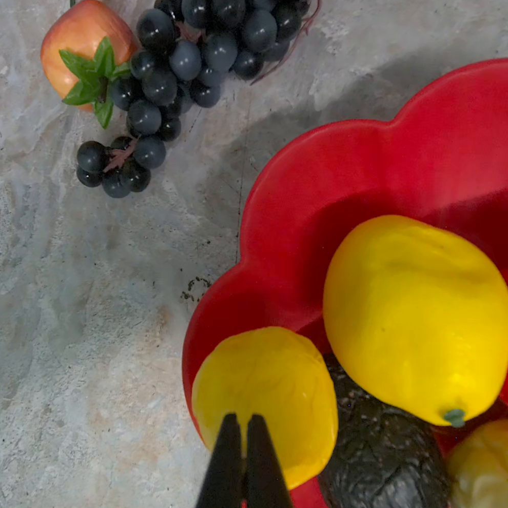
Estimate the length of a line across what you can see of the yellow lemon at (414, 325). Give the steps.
True size ≈ 6.5 cm
Opposite edges: (381, 400), (456, 235)
Apparent size = √((456 - 381)² + (400 - 235)²) = 181 px
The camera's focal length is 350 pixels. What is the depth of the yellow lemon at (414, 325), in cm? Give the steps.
Depth = focal length × true size / apparent size = 350 × 6.5 / 181 = 12.6 cm
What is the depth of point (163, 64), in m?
0.18
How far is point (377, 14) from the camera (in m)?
0.20
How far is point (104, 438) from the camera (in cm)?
22.4
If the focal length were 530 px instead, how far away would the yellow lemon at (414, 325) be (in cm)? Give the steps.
Depth = focal length × true size / apparent size = 530 × 6.5 / 181 = 19.0 cm
